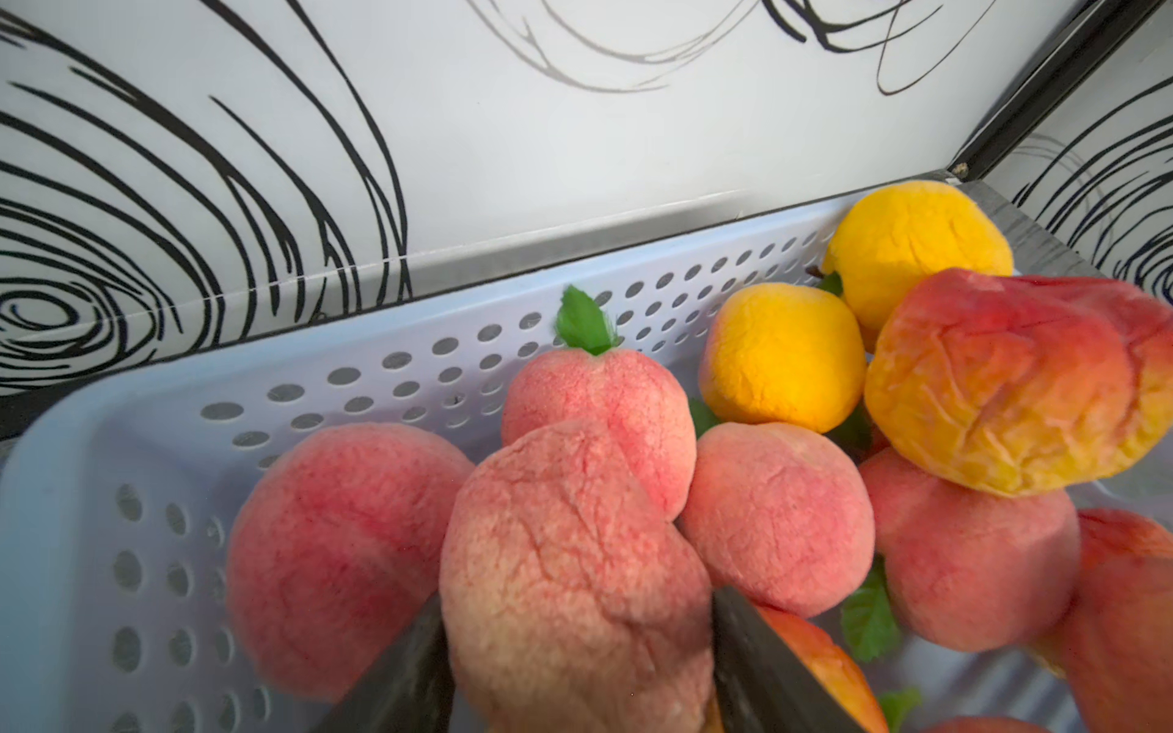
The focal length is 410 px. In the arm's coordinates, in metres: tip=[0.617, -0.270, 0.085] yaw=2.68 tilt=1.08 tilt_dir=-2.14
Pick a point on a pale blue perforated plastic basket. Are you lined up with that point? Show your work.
Pale blue perforated plastic basket: pixel (190, 413)
Where the gripper would land if lowered vertically: (583, 602)
Error right in the picture: about -0.099 m
Error up in the picture: about 0.037 m
Picture right, in the arm's axes = (cos(yaw), sin(yaw)) = (cos(2.68), sin(2.68)) = (-0.895, 0.445)
Picture up, in the arm's axes = (-sin(yaw), cos(yaw)) = (-0.445, -0.895)
Move = error right * picture right + error up * picture up = -0.099 * (-0.895, 0.445) + 0.037 * (-0.445, -0.895) = (0.072, -0.077) m
Goal = tip + move = (0.617, -0.270) + (0.072, -0.077) = (0.689, -0.347) m
Distance to move = sqrt(0.072^2 + (-0.077)^2) = 0.105 m
Lined up (within 0.02 m)? 0.105 >= 0.02, so no
